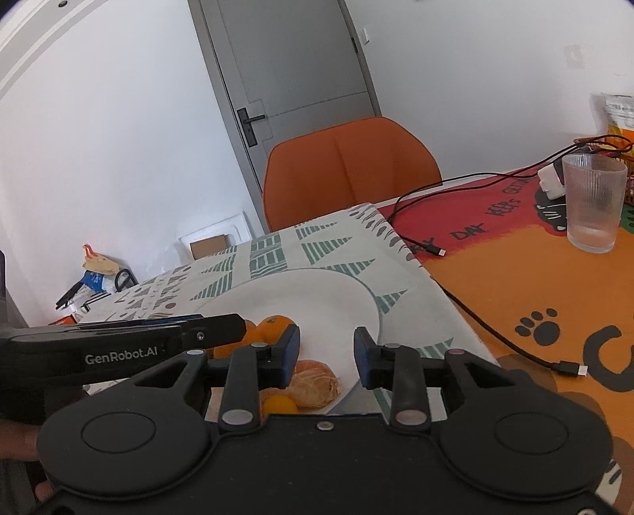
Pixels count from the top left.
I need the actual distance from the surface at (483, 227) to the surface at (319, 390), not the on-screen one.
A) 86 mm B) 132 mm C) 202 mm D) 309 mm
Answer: D)
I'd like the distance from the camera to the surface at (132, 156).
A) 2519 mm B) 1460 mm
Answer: B)
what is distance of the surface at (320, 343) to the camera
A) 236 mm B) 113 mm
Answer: A)
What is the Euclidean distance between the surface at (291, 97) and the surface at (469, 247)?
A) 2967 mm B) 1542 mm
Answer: B)
